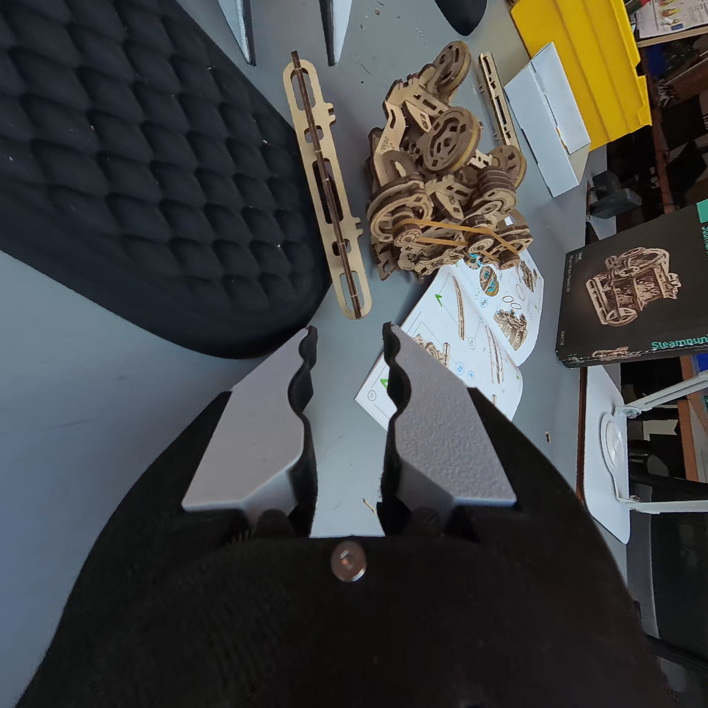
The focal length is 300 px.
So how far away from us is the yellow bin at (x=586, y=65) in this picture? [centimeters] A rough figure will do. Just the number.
47
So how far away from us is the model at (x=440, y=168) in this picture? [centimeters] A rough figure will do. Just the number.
14
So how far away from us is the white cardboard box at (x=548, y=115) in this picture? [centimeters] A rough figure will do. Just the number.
39
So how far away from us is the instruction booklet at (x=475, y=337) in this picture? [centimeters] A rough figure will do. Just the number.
24
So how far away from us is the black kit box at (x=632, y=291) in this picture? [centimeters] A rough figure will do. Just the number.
33
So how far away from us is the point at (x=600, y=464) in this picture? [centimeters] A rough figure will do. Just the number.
39
